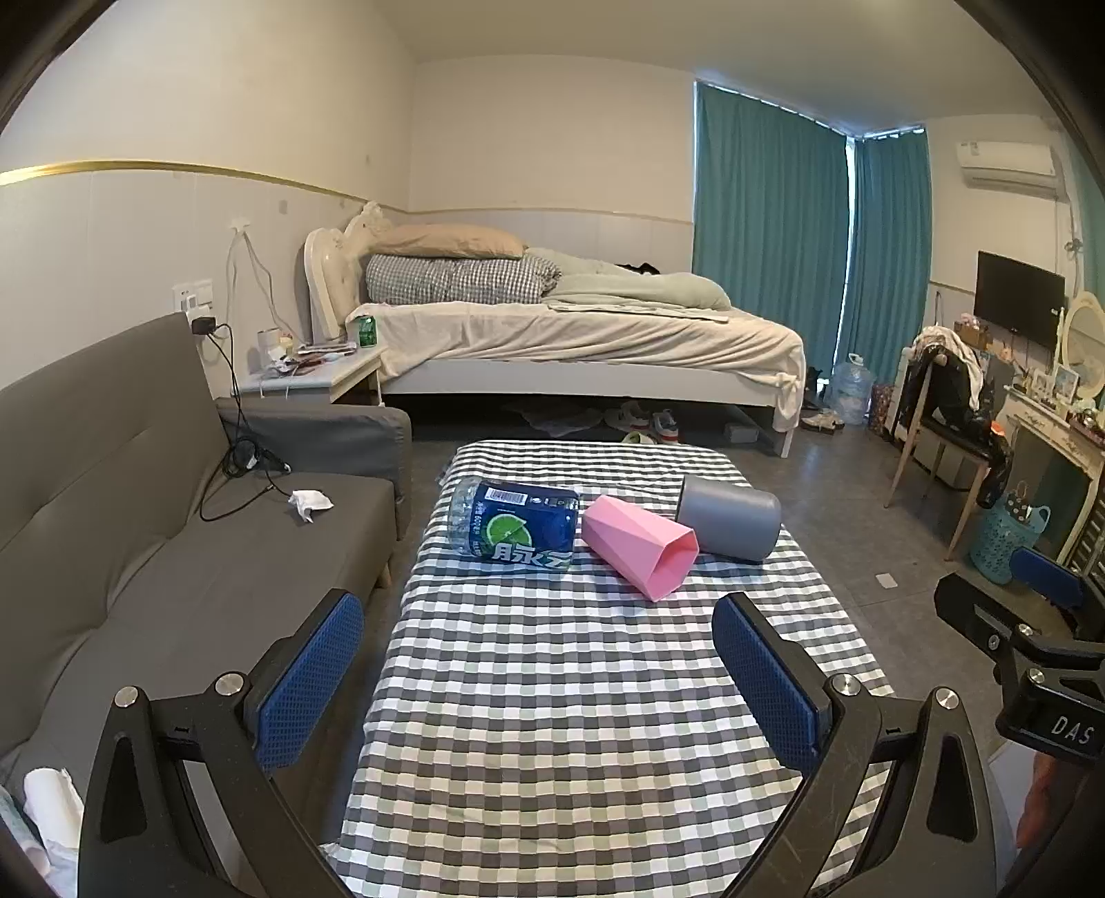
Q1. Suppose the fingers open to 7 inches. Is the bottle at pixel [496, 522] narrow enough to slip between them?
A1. Yep

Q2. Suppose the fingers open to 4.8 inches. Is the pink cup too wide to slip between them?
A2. Nope

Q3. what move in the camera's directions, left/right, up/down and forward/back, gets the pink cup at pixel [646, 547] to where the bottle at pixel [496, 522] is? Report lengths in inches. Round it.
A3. Left 5 inches, up 1 inch, forward 1 inch

